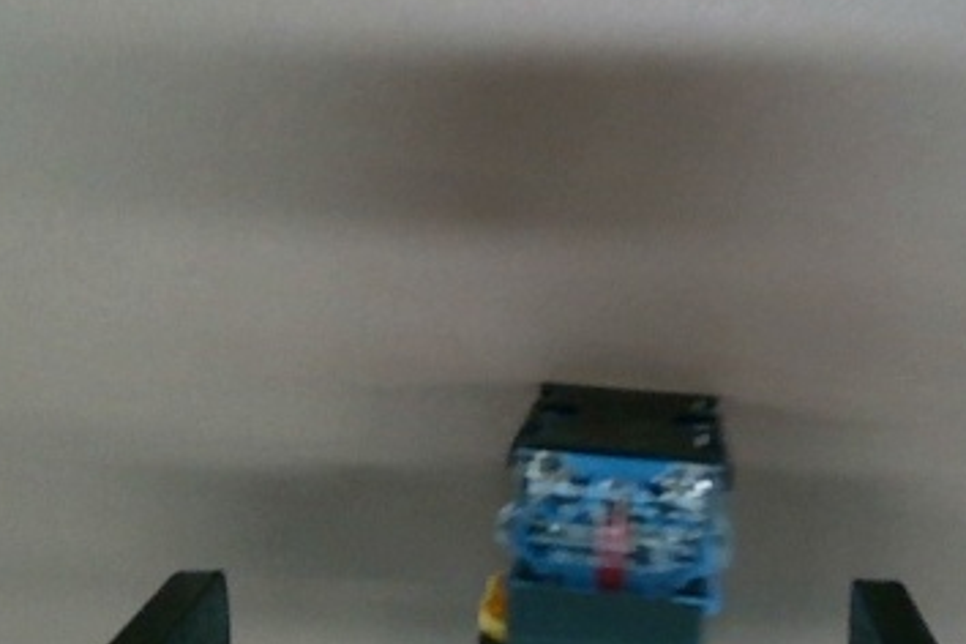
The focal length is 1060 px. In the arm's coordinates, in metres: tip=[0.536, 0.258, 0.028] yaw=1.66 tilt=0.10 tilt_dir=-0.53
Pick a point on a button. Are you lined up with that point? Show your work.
Button: pixel (612, 582)
Where the gripper would land: (548, 606)
Error right in the picture ≈ 0.010 m
Error up in the picture ≈ 0.004 m
Picture right, in the arm's axes = (cos(yaw), sin(yaw)) = (cos(1.66), sin(1.66)) = (-0.089, 0.996)
Picture up, in the arm's axes = (-sin(yaw), cos(yaw)) = (-0.996, -0.089)
Move = error right × picture right + error up × picture up = 0.010 × (-0.089, 0.996) + 0.004 × (-0.996, -0.089) = (-0.005, 0.010) m
Target = tip + move = (0.536, 0.258) + (-0.005, 0.010) = (0.531, 0.268) m
Length of the move = √((-0.005)² + 0.010²) = 0.011 m
Lined up (within 0.02 m)? 0.011 < 0.02, so yes
